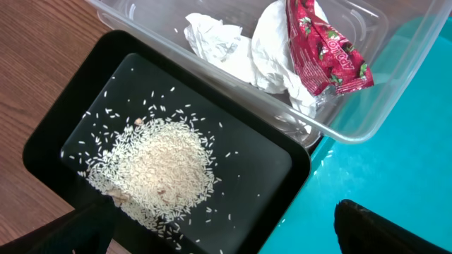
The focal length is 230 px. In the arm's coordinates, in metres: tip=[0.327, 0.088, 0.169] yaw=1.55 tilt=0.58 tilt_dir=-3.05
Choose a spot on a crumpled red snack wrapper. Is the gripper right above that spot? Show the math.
Crumpled red snack wrapper: pixel (326, 52)
Spot straight below the gripper: (236, 175)
Offset right in the image ≈ 0.085 m
Offset up in the image ≈ 0.118 m
Image right, in the arm's axes = (cos(yaw), sin(yaw)) = (cos(1.55), sin(1.55)) = (0.021, 1.000)
Image up, in the arm's axes = (-sin(yaw), cos(yaw)) = (-1.000, 0.021)
Move = offset right * image right + offset up * image up = 0.085 * (0.021, 1.000) + 0.118 * (-1.000, 0.021) = (-0.116, 0.087) m
Goal = tip + move = (0.327, 0.088) + (-0.116, 0.087) = (0.211, 0.175) m
Distance to move = sqrt((-0.116)^2 + 0.087^2) = 0.145 m
Lined up (within 0.02 m)? 0.145 >= 0.02, so no
